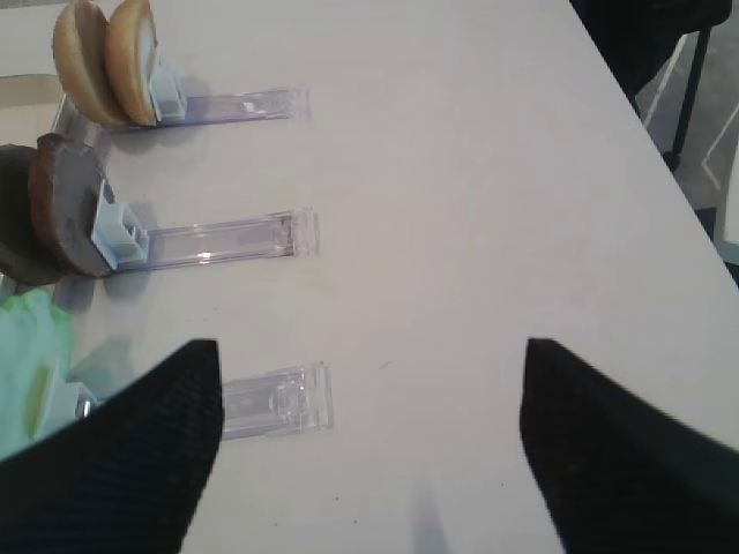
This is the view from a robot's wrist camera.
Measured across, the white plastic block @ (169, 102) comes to 0.025 metres.
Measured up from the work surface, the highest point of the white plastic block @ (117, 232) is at 0.043 metres.
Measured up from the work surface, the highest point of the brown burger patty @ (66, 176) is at 0.095 metres.
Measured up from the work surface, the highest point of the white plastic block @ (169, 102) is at 0.050 metres.
